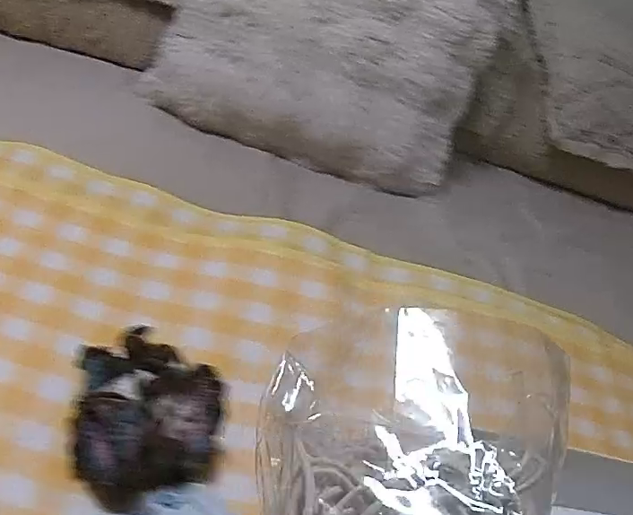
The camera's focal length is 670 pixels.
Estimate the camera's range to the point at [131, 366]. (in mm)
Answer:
354 mm
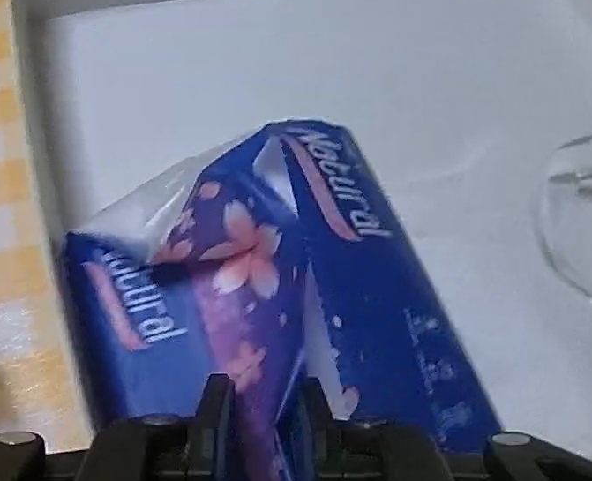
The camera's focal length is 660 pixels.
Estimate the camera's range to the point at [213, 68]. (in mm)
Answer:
269 mm
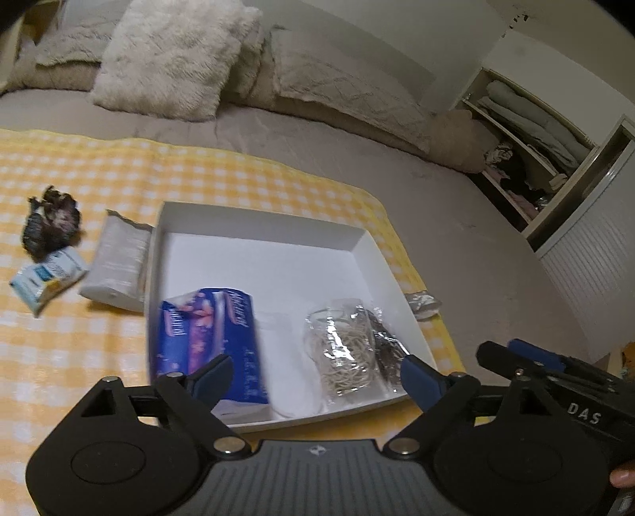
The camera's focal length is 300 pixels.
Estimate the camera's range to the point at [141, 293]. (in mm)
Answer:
276 mm
